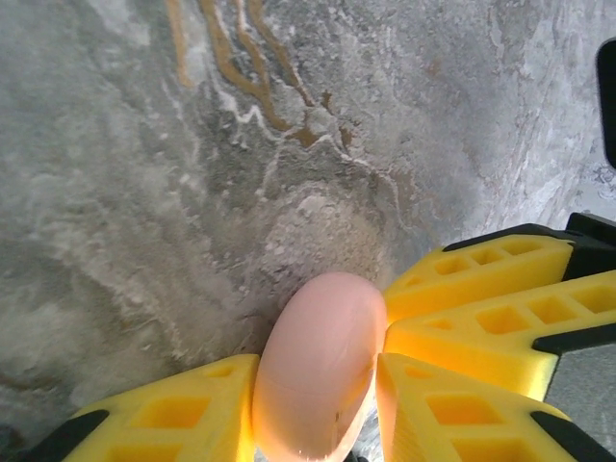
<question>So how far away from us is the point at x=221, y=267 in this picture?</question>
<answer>8.3 cm.</answer>
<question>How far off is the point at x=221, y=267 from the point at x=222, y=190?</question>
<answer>1.7 cm.</answer>
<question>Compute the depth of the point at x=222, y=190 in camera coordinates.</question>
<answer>7.7 cm.</answer>
